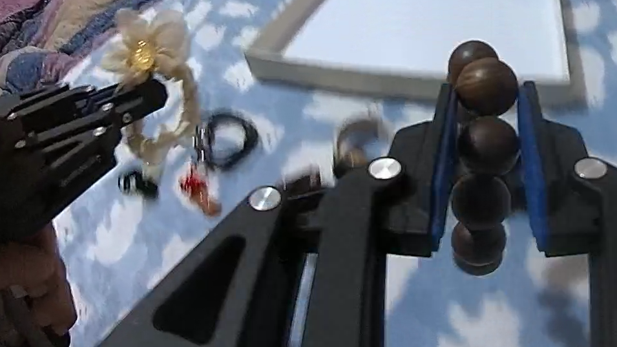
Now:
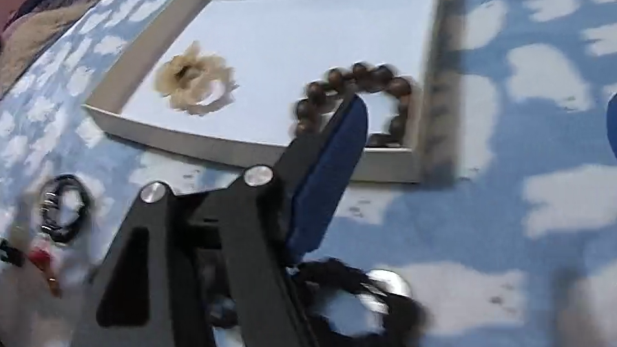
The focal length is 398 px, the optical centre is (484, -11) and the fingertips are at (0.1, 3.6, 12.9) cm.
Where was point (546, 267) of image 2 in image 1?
out of view
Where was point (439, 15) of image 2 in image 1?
[560, 9]
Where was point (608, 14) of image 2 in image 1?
out of view
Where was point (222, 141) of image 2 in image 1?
[404, 79]
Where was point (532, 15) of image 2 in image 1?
out of view
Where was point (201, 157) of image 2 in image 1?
[380, 93]
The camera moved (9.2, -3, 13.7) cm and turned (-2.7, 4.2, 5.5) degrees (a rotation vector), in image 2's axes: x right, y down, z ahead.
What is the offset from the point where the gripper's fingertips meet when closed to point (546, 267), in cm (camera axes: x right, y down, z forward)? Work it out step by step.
In image 1: out of view, so can't triangulate
Estimated depth ≈ 16.2 cm
Right of the camera ≈ 3.1 cm
Down from the camera ≈ 13.9 cm
Offset = (right, down, depth) - fingertips = (3.1, 13.9, 16.2) - (0.1, 3.6, 12.9) = (3.0, 10.3, 3.3) cm
Is that point where the fingertips would close? no
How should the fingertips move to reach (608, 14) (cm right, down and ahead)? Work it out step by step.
In image 1: out of view, so can't triangulate
Estimated depth ≈ 34.6 cm
Right of the camera ≈ 11.1 cm
Down from the camera ≈ 2.2 cm
Offset = (right, down, depth) - fingertips = (11.1, 2.2, 34.6) - (0.1, 3.6, 12.9) = (11.0, -1.4, 21.7) cm
Is that point where the fingertips would close? no
